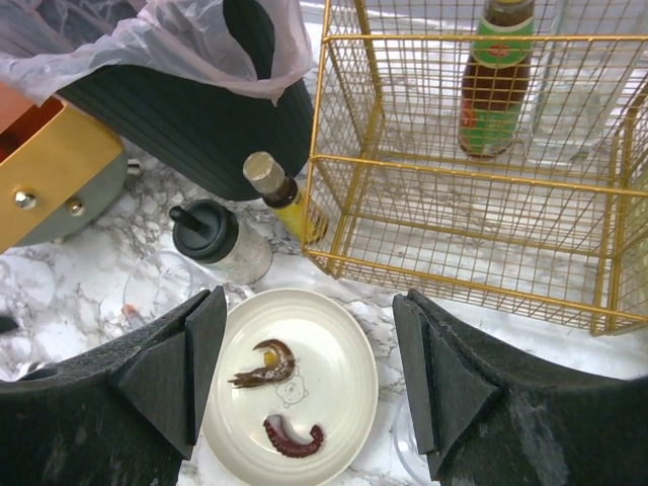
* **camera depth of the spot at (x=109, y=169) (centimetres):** 50.4
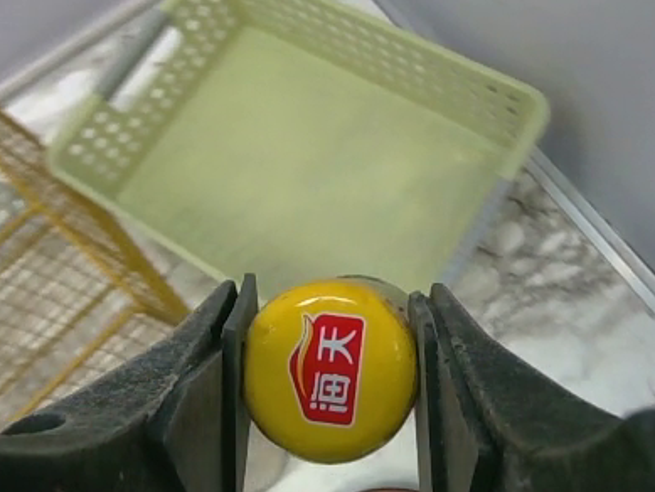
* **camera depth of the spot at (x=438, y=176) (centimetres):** 49.4
